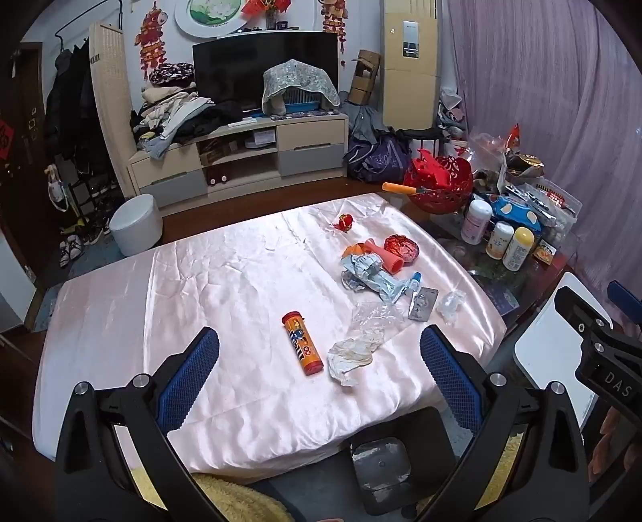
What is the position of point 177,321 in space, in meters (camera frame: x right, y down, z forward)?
(-0.263, 0.114, 0.386)

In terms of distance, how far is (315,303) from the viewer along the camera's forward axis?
423 mm

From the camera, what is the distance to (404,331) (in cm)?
37.4

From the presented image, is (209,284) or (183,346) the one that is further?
(209,284)

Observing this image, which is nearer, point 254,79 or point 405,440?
point 405,440

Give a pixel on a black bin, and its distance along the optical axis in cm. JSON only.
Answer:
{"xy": [385, 462], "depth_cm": 46.1}

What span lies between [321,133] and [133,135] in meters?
1.358

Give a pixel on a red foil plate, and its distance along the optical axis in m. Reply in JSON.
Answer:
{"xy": [401, 249], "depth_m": 0.477}

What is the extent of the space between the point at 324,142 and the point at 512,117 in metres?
1.423

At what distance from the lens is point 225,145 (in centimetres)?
144.1

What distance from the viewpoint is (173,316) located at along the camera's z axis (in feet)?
1.288

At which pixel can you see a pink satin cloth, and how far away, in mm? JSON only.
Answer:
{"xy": [224, 288], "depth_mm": 449}

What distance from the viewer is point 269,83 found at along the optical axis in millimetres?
1277

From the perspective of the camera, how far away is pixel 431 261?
48.6 cm

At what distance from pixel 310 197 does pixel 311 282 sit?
1161 mm

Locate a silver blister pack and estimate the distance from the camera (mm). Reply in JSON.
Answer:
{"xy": [421, 306], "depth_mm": 370}

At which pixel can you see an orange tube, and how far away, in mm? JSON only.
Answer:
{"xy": [302, 343], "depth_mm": 337}

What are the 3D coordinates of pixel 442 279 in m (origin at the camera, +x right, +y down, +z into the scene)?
(0.240, 0.041, 0.450)

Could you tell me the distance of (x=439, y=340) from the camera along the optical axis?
91 mm

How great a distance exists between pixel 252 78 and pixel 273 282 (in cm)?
167.7

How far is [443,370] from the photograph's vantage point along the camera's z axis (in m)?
0.083

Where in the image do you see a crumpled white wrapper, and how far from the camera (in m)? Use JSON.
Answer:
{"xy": [352, 354], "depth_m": 0.336}

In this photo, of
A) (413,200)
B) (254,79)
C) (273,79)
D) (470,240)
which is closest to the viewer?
(470,240)
